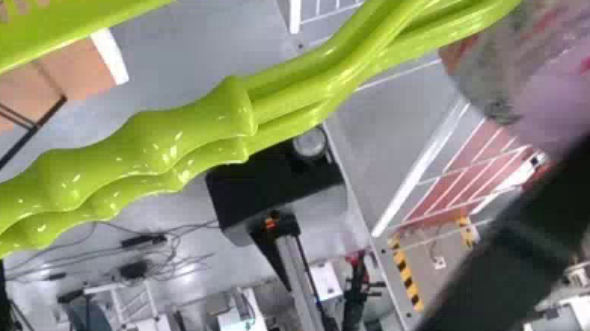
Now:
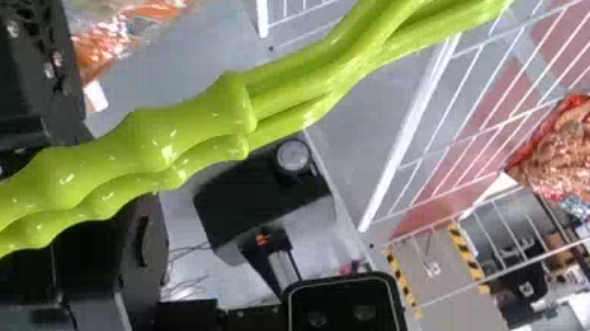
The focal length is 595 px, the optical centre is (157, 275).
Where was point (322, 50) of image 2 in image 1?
moved
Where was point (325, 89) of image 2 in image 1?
moved
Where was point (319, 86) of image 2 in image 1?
moved
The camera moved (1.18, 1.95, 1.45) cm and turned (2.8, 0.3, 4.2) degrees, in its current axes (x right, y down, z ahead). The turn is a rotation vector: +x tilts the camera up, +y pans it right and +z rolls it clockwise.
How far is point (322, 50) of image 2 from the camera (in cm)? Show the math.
Same point in image 1: it moved, so can't triangulate
Depth: about 11.2 cm
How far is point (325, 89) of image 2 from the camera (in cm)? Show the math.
Same point in image 1: it moved, so can't triangulate
Depth: about 11.3 cm
